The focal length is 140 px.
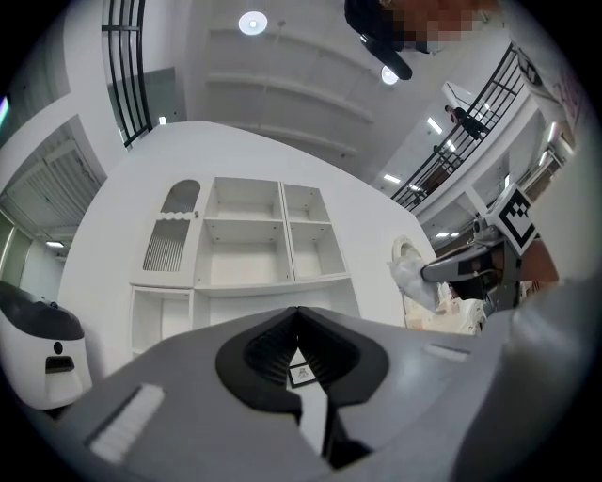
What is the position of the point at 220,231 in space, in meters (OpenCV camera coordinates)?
(-0.415, -0.042, 0.698)

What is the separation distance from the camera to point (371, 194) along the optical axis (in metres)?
1.722

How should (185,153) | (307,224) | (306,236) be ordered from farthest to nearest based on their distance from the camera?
(185,153) > (306,236) > (307,224)

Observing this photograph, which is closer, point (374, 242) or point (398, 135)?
point (374, 242)

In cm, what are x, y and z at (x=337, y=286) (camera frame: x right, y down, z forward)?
(22.0, 27.4, 77.5)

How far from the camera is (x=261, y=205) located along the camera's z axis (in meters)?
1.034

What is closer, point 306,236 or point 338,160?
point 306,236

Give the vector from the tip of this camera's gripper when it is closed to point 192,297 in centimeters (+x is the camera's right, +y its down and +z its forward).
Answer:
(-39.8, 16.0, 31.8)

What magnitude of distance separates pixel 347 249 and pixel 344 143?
4749 mm

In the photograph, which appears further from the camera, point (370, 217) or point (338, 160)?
point (338, 160)

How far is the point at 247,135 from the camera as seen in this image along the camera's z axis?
5.244 ft

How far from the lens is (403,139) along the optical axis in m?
3.749

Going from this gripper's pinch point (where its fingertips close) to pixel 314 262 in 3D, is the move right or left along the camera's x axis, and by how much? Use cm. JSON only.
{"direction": "right", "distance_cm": 9.8}

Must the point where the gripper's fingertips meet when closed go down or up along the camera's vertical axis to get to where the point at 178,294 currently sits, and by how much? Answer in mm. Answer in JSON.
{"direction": "down", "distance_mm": 163}

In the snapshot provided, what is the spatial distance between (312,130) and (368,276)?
467.3 cm

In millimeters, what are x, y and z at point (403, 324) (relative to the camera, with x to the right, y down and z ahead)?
(861, 700, 902)

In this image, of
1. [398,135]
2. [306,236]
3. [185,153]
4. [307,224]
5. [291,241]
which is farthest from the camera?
[398,135]

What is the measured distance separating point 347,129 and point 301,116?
1536 mm

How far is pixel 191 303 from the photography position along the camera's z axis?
416 millimetres

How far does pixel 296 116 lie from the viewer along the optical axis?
11.275 feet

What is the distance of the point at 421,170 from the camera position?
3.668m

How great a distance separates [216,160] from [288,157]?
2.595 ft

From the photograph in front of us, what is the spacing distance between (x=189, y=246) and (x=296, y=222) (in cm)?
51.6

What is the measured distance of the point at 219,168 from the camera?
110.6cm

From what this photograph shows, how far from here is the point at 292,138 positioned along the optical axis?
13.166 feet

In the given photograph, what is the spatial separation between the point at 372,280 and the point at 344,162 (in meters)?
5.061

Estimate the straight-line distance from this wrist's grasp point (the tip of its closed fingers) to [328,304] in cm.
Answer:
81.6
